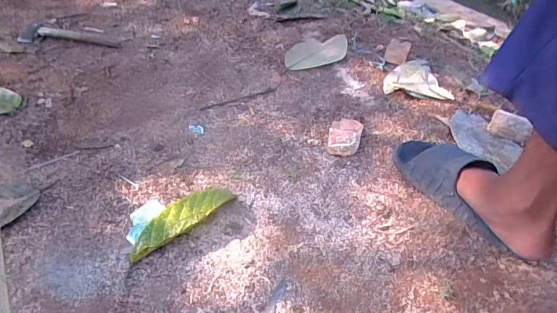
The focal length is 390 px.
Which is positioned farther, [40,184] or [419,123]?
[419,123]

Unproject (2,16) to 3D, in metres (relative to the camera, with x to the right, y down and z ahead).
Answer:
(-0.771, -0.393, 1.094)

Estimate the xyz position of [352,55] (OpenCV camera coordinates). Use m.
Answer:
(0.204, -0.280, 1.083)

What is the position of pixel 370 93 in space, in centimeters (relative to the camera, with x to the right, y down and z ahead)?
(21.9, -15.0, 93.1)

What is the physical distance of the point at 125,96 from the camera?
84.7 cm

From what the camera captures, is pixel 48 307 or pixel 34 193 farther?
pixel 34 193

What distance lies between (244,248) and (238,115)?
0.337 meters

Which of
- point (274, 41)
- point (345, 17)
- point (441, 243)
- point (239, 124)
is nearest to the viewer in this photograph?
point (441, 243)

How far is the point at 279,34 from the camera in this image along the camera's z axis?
112.3 centimetres

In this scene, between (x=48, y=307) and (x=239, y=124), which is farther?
(x=239, y=124)

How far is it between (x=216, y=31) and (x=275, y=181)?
624 mm

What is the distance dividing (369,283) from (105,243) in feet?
1.247

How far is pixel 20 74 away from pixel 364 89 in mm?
799

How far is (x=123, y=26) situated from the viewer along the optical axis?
1.103m

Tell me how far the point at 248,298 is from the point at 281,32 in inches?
32.81

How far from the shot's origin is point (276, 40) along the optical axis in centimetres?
110.1

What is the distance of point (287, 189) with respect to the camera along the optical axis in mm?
664

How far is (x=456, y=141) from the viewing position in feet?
2.680

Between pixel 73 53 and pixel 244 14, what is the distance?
52.2cm

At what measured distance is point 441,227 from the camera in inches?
24.29

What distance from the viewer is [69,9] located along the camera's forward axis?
45.75 inches

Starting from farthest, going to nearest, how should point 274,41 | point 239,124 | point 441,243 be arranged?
point 274,41
point 239,124
point 441,243

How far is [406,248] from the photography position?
0.585 metres
